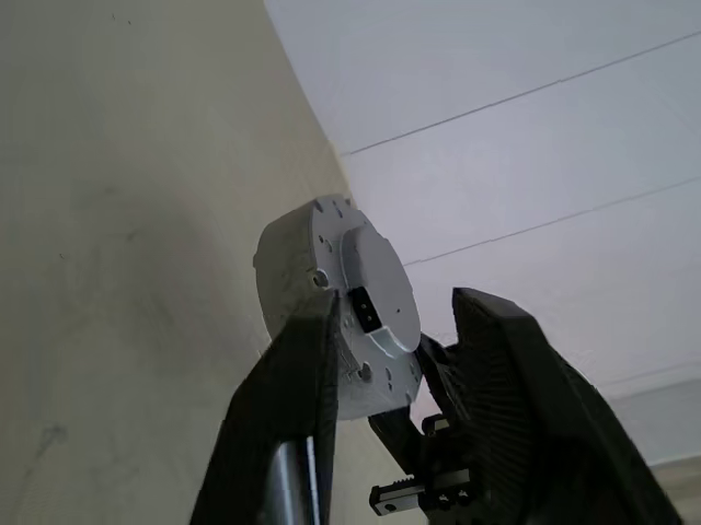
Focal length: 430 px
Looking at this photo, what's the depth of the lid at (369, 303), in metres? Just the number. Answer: 0.155
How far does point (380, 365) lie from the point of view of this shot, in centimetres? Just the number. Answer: 15.8
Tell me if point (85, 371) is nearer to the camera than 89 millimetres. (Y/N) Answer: N
